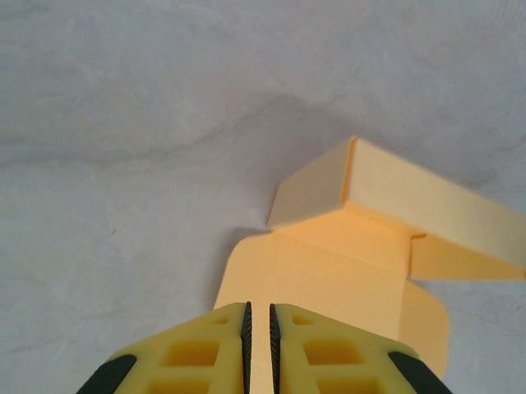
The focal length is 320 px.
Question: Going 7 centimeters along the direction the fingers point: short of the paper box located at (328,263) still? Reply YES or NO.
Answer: YES

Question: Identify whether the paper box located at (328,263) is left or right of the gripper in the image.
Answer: Right

